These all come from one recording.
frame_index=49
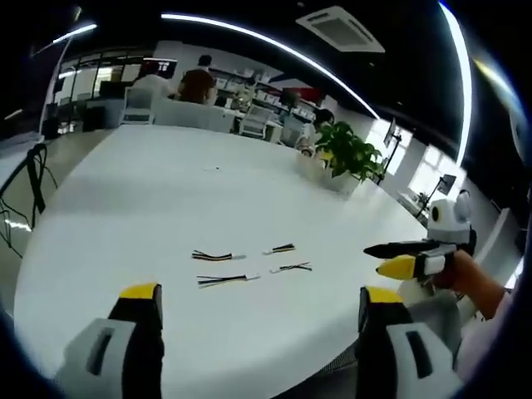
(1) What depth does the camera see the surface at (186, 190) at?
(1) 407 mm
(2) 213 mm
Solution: 1
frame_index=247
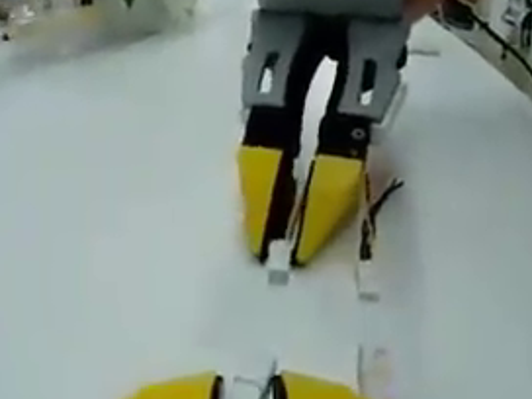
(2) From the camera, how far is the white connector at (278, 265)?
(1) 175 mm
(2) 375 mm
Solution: 1
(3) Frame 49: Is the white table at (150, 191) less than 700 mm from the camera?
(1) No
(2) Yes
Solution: 2
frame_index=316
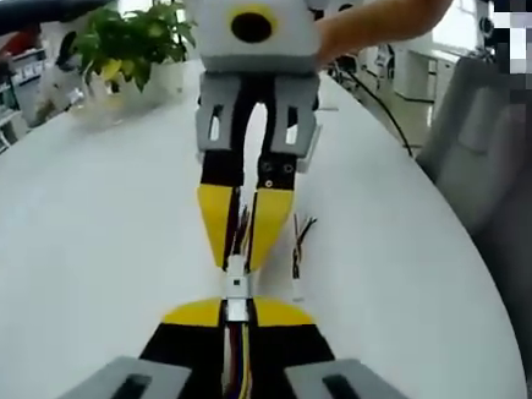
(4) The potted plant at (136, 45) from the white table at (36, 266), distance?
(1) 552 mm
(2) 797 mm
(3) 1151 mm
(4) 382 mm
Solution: 1
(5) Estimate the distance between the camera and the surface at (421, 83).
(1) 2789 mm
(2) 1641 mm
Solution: 1
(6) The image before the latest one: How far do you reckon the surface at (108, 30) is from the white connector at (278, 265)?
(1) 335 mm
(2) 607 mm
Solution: 2
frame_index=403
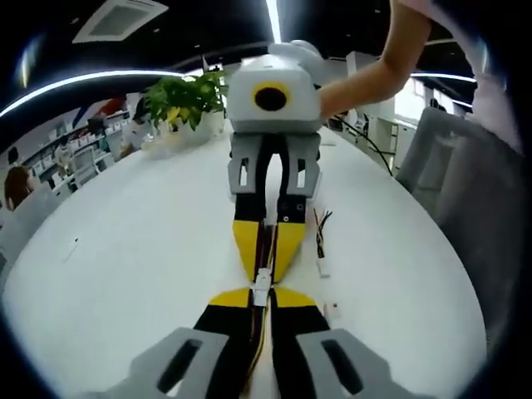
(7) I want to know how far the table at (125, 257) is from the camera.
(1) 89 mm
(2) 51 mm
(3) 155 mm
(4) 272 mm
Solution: 3
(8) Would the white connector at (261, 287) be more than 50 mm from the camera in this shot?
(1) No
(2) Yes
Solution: 2
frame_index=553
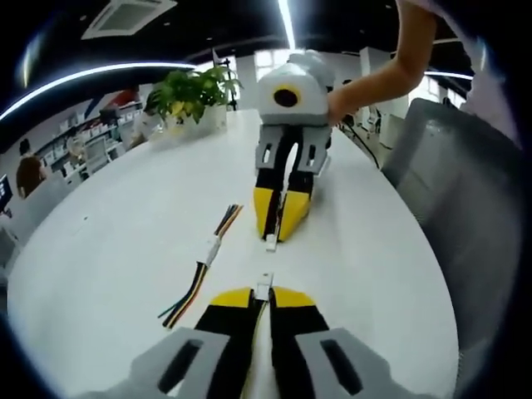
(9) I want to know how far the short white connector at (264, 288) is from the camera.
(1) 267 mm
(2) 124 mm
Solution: 2
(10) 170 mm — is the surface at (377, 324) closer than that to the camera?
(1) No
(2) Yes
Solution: 2
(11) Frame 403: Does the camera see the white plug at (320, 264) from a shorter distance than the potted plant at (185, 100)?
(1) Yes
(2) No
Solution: 1
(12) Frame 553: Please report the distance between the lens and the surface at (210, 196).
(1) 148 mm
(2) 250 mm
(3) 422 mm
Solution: 2
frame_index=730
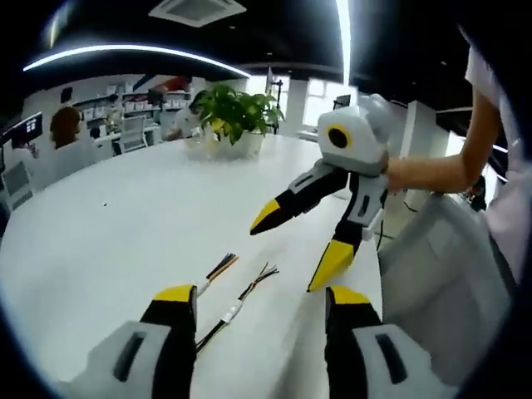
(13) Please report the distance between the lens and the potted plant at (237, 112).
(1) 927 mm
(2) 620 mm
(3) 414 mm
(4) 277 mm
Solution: 2
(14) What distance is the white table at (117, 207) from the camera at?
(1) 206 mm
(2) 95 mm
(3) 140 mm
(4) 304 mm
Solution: 4
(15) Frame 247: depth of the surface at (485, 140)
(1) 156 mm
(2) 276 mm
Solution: 2
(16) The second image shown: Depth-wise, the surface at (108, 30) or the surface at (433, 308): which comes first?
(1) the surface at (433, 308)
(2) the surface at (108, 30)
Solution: 1
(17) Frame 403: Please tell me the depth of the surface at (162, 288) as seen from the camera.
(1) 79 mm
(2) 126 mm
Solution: 2
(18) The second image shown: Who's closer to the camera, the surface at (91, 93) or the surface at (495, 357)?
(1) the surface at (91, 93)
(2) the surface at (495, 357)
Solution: 2
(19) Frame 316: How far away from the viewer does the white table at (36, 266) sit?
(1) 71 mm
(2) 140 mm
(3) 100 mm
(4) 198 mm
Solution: 4
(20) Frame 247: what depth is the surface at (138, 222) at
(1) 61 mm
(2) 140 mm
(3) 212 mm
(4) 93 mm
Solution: 3
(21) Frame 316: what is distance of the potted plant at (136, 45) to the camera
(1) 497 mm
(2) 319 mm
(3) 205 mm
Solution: 1
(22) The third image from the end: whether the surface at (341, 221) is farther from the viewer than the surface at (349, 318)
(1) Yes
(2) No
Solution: 1
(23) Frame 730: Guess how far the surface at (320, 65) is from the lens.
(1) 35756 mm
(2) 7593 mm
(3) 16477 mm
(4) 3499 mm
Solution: 4
